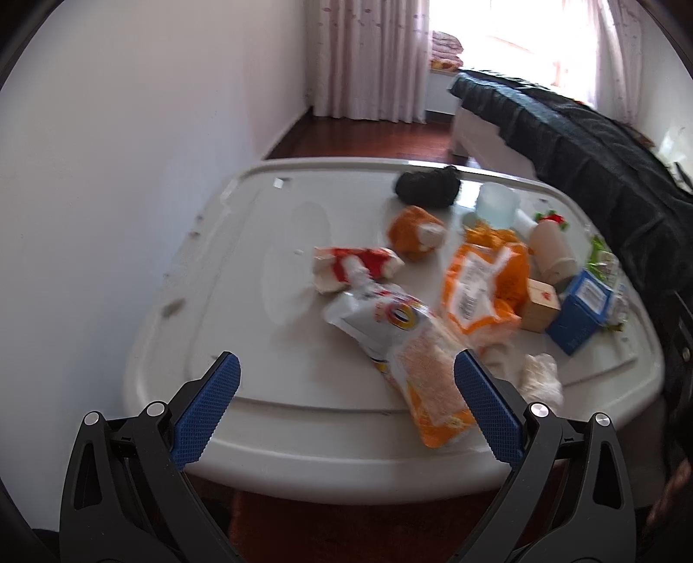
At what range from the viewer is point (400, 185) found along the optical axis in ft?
1.06

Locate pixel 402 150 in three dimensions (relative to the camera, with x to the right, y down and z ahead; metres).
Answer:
(0.297, -0.728, 1.336)

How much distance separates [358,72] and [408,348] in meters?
1.91

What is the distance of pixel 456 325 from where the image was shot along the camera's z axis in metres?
0.18

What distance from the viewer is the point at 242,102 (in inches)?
29.34

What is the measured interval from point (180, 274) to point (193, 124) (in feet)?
1.75

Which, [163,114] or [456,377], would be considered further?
[163,114]

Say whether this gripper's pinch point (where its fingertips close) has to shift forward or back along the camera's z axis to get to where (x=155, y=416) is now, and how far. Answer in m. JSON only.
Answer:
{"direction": "back", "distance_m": 0.074}

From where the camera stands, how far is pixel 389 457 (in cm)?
14.9

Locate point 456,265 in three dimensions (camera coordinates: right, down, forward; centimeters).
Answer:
(10.2, -1.6, 23.8)

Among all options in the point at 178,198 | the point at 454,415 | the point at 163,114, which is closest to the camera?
the point at 454,415

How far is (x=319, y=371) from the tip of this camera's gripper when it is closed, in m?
0.07

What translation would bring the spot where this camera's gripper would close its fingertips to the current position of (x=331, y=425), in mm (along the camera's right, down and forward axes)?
(-11, 65, 35)

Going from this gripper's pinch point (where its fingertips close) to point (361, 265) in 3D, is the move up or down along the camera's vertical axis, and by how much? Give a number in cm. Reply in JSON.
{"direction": "up", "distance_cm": 4.9}

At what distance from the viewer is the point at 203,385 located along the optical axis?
76 mm

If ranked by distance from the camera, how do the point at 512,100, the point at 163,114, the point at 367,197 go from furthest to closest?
1. the point at 512,100
2. the point at 163,114
3. the point at 367,197

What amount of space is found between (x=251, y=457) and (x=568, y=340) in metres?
0.28

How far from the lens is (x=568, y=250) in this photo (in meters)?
0.22

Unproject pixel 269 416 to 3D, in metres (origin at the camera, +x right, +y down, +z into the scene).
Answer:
(-0.057, 0.096, 0.167)

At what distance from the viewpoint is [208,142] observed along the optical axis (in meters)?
0.61

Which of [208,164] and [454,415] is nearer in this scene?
[454,415]

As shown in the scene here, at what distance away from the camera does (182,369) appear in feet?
0.61

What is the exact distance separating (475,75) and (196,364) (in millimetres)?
1454

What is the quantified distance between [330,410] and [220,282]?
0.543 ft

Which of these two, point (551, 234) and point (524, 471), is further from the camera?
point (551, 234)

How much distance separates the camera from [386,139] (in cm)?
145.5
